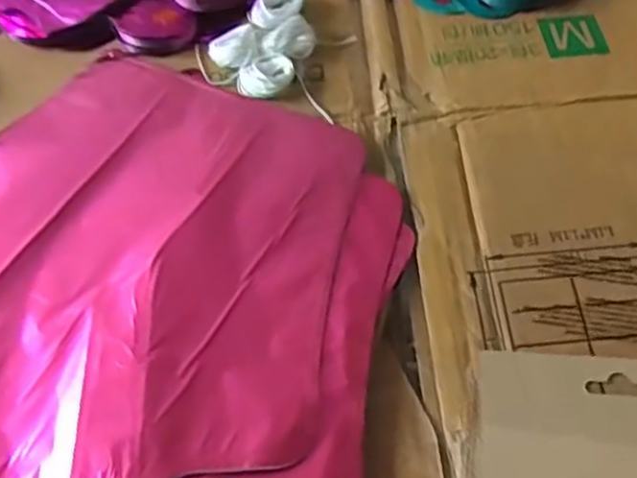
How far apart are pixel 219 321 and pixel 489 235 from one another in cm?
12.9

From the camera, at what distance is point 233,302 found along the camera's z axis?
298mm

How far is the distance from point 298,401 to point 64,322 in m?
0.108

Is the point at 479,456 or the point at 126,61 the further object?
the point at 126,61

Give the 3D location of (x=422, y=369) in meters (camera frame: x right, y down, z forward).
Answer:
(0.045, 0.056, 0.292)

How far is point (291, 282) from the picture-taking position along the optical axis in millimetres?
302

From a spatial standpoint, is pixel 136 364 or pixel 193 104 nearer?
pixel 136 364

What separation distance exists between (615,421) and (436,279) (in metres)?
0.093

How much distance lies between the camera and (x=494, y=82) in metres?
0.362

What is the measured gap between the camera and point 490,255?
1.016 ft

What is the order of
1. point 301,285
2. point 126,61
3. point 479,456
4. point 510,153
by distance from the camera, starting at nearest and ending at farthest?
point 479,456, point 301,285, point 510,153, point 126,61

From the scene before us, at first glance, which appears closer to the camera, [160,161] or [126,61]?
[160,161]

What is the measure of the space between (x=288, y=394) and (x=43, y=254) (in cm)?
13.1

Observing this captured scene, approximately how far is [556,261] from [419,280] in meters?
0.063

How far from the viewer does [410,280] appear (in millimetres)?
309

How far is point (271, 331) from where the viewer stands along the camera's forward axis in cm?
29.0

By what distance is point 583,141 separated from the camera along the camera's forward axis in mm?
334

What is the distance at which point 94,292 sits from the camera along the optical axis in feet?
0.999

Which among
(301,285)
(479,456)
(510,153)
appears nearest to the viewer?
(479,456)

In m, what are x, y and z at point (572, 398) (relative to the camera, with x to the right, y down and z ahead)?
(0.103, 0.065, 0.274)

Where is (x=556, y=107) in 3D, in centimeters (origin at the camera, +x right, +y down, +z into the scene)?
(12.4, -6.8, 35.0)

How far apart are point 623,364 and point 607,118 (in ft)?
0.432

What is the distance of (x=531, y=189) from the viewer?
0.324 meters
